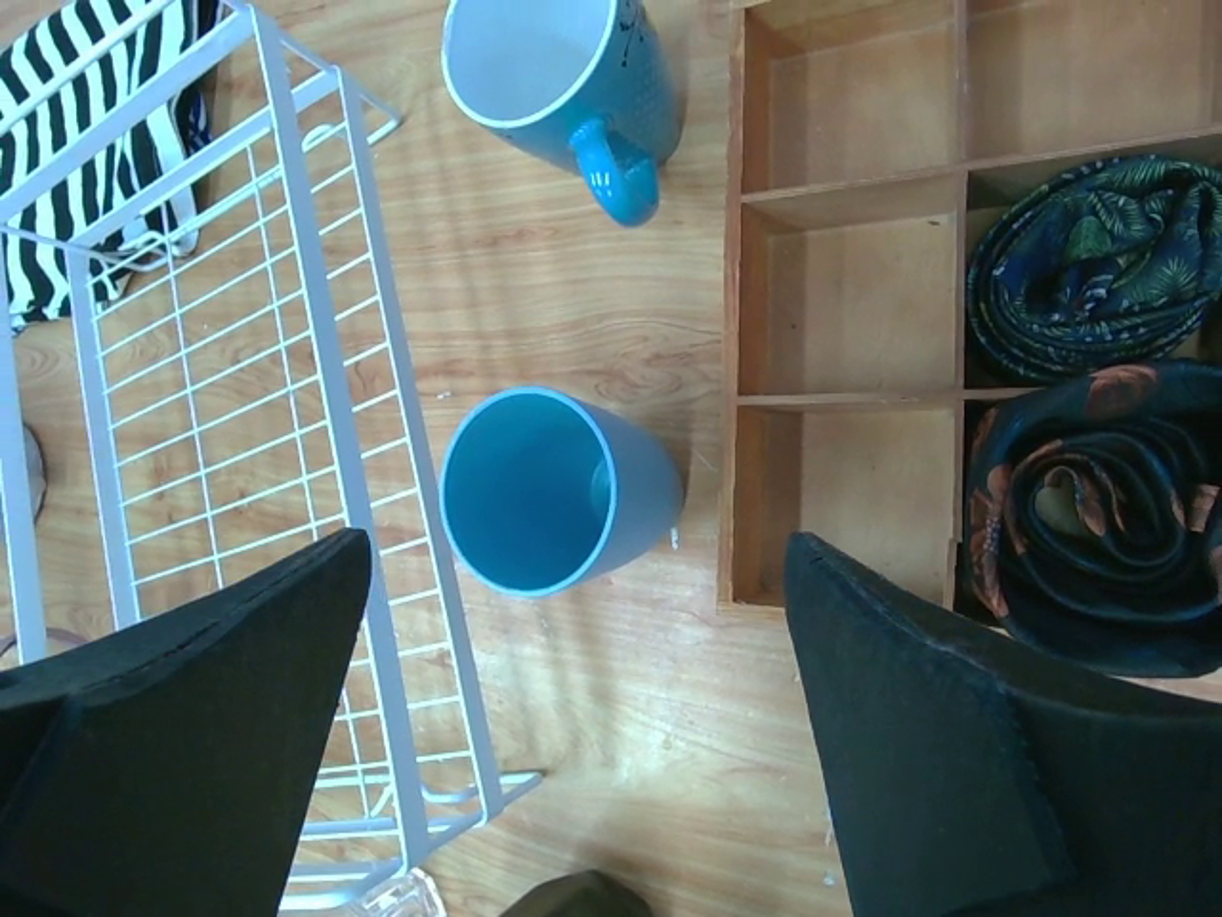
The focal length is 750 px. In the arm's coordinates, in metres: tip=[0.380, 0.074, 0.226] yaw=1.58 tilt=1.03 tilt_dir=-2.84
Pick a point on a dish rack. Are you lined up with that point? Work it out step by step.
Dish rack: at (256, 421)
Where the gripper would land if lowered vertically: (793, 536)
Error right in the image: about -0.354 m
Error up in the image: about 0.074 m
Image right, in the arm's axes = (cos(yaw), sin(yaw)) = (cos(1.58), sin(1.58)) = (-0.009, 1.000)
Image up, in the arm's axes = (-sin(yaw), cos(yaw)) = (-1.000, -0.009)
Move = error right * image right + error up * image up = -0.354 * (-0.009, 1.000) + 0.074 * (-1.000, -0.009) = (-0.071, -0.355) m
Goal = tip + move = (0.380, 0.074) + (-0.071, -0.355) = (0.309, -0.281) m
Length of the move = sqrt((-0.071)^2 + (-0.355)^2) = 0.362 m
Lined up (within 0.02 m)? 0.362 >= 0.02, so no
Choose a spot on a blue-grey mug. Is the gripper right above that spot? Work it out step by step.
Blue-grey mug: at (516, 65)
Where the gripper would land if lowered vertically: (793, 536)
Error right in the image: about -0.097 m
Error up in the image: about 0.205 m
Image right, in the arm's axes = (cos(yaw), sin(yaw)) = (cos(1.58), sin(1.58)) = (-0.009, 1.000)
Image up, in the arm's axes = (-sin(yaw), cos(yaw)) = (-1.000, -0.009)
Move = error right * image right + error up * image up = -0.097 * (-0.009, 1.000) + 0.205 * (-1.000, -0.009) = (-0.204, -0.099) m
Goal = tip + move = (0.380, 0.074) + (-0.204, -0.099) = (0.176, -0.025) m
Length of the move = sqrt((-0.204)^2 + (-0.099)^2) = 0.227 m
Lined up (within 0.02 m)? 0.227 >= 0.02, so no
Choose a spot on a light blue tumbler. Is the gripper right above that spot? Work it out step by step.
Light blue tumbler: at (562, 491)
Where the gripper would land if lowered vertically: (793, 536)
Error right in the image: about -0.105 m
Error up in the image: about 0.021 m
Image right, in the arm's axes = (cos(yaw), sin(yaw)) = (cos(1.58), sin(1.58)) = (-0.009, 1.000)
Image up, in the arm's axes = (-sin(yaw), cos(yaw)) = (-1.000, -0.009)
Move = error right * image right + error up * image up = -0.105 * (-0.009, 1.000) + 0.021 * (-1.000, -0.009) = (-0.020, -0.105) m
Goal = tip + move = (0.380, 0.074) + (-0.020, -0.105) = (0.360, -0.031) m
Length of the move = sqrt((-0.020)^2 + (-0.105)^2) = 0.107 m
Lined up (within 0.02 m)? 0.107 >= 0.02, so no
